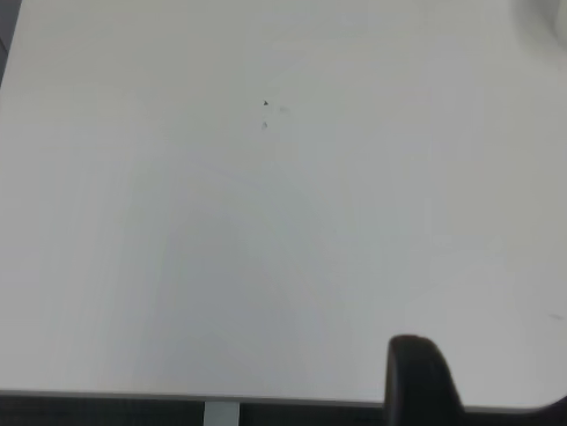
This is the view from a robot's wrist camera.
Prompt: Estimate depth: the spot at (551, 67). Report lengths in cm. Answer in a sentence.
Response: I'd say 58.1 centimetres.

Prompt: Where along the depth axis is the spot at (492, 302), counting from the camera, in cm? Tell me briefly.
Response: 49.5 centimetres, roughly.

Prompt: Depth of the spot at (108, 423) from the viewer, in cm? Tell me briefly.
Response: Looks like 131.8 centimetres.

